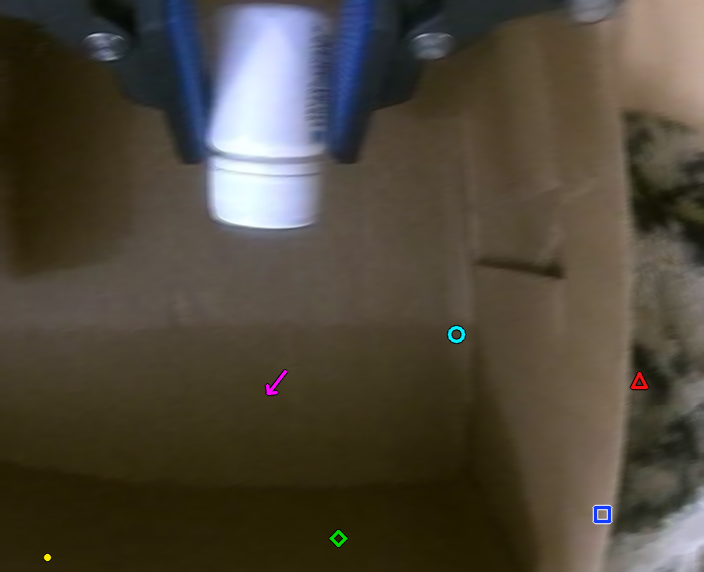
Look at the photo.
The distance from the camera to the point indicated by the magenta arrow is 0.19 m.
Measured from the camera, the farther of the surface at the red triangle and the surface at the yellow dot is the surface at the red triangle.
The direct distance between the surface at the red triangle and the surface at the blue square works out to 0.08 m.
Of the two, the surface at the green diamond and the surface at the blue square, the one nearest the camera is the surface at the blue square.
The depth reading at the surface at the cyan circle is 0.19 m.
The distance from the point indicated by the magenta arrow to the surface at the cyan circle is 0.07 m.
